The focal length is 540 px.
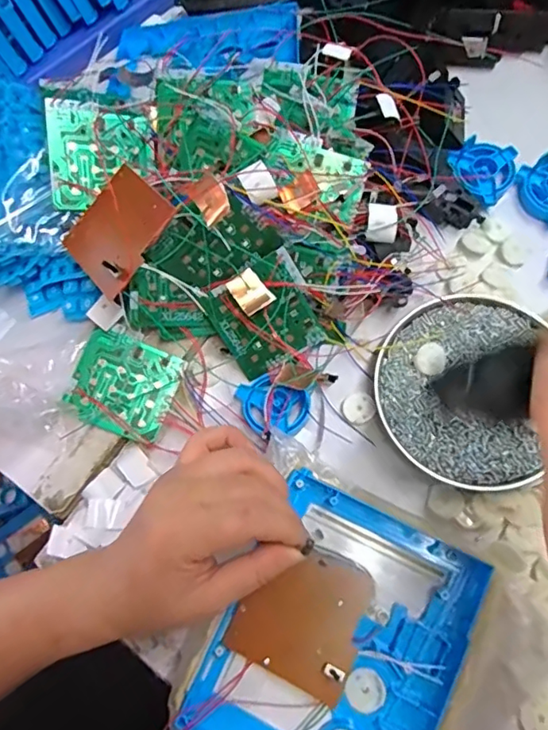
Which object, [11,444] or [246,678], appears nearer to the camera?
[246,678]

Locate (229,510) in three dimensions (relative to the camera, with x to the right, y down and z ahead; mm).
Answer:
(-23, 75, 279)

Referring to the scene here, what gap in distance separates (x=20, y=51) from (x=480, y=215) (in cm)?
40.8

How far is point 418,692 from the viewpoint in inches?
12.36

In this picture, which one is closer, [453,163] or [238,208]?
[238,208]

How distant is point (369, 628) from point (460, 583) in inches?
2.39

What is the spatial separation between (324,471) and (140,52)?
1.368 feet

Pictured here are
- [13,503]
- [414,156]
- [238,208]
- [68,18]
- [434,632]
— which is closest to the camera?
[434,632]

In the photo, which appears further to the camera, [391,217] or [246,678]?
[391,217]

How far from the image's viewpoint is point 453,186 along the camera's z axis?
422 millimetres

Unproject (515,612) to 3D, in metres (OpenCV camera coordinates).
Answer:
(0.151, 0.154, 0.340)

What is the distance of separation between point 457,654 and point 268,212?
0.299 m

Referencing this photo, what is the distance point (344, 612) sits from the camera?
325 mm

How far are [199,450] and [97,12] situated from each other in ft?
1.345

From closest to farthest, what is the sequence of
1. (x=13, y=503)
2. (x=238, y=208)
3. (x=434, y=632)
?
(x=434, y=632)
(x=238, y=208)
(x=13, y=503)

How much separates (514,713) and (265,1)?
0.582m

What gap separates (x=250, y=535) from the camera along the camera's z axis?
276mm

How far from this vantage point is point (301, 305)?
0.390 metres

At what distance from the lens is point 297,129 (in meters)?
0.390

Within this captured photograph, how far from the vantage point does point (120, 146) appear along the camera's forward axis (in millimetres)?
393

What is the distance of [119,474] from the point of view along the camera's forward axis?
0.397 meters

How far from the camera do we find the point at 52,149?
1.243 feet

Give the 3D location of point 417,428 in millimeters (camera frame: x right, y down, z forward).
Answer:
(101, 44, 382)
